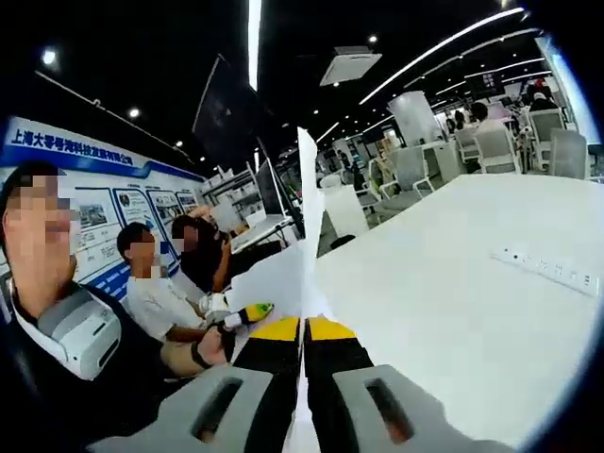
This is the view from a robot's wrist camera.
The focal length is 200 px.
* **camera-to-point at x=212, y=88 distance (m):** 0.63
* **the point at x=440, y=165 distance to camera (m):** 2.72
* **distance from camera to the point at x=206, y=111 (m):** 0.78
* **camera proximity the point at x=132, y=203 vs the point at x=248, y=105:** point at x=248, y=105
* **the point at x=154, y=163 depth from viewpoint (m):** 2.59
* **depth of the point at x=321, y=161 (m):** 5.35
